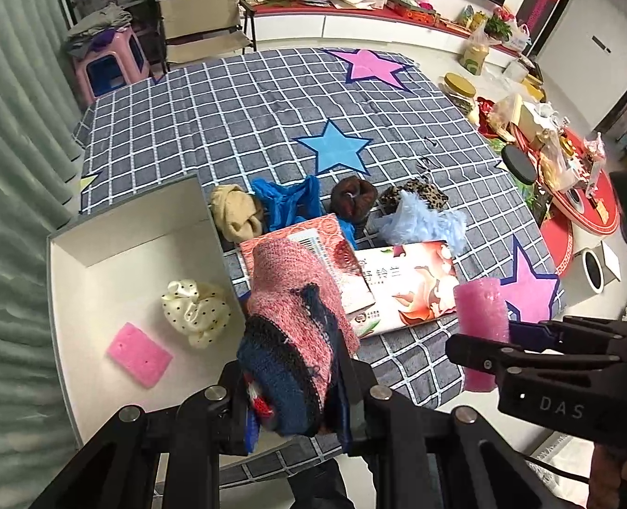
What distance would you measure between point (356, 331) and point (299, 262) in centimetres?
19.4

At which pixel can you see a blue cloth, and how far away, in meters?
[290,200], 0.344 meters

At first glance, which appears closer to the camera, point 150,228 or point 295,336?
point 295,336

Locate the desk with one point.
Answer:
(229,102)

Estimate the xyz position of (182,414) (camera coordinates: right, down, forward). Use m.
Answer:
(-0.035, 0.044, 0.063)

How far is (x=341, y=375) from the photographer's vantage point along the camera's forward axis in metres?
0.085

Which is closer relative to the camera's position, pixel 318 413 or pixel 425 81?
pixel 318 413

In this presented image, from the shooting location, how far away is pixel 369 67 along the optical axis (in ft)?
1.864

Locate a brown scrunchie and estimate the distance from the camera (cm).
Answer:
(353, 198), 32.8 cm

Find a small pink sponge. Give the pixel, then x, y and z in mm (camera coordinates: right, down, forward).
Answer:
(139,354), at (-193, 111, 262)

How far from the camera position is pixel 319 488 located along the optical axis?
0.431 m

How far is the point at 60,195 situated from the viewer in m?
0.824

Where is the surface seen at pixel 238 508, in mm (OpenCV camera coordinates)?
(-209, 755, 576)

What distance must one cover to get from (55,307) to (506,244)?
65.4 centimetres

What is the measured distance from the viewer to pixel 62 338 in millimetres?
197

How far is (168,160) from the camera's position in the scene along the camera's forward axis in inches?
15.46

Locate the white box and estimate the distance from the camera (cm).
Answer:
(70, 322), 22.5 cm

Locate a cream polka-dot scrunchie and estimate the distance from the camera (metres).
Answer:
(196, 312), 0.259 metres

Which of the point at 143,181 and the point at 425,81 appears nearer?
the point at 143,181

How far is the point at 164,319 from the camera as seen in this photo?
11.82 inches

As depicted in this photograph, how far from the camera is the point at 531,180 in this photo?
502 millimetres

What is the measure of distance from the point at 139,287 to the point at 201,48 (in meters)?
1.306

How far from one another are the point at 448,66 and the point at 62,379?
8.694 feet
